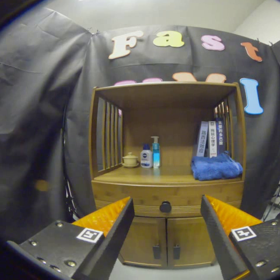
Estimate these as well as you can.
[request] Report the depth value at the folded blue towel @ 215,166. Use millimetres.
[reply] About 415 millimetres
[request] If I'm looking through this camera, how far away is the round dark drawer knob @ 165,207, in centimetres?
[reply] About 38.6 centimetres
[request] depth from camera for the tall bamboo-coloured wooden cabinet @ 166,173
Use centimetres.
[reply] About 58.3 centimetres
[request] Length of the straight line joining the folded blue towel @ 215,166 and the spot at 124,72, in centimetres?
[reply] About 85.9 centimetres
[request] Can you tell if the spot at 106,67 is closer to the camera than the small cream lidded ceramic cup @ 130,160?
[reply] No
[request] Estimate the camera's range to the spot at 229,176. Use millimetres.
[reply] About 386 millimetres
